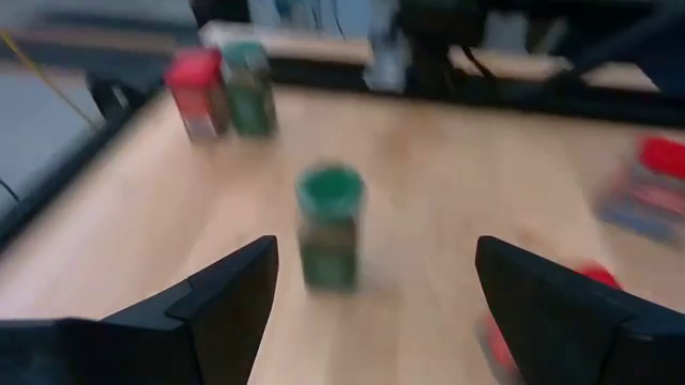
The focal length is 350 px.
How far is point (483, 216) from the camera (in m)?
0.34
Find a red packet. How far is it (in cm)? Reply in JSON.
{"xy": [199, 94], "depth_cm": 36.7}
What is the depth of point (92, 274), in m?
0.29
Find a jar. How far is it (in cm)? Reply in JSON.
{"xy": [329, 222], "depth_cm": 21.8}
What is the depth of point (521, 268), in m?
0.08
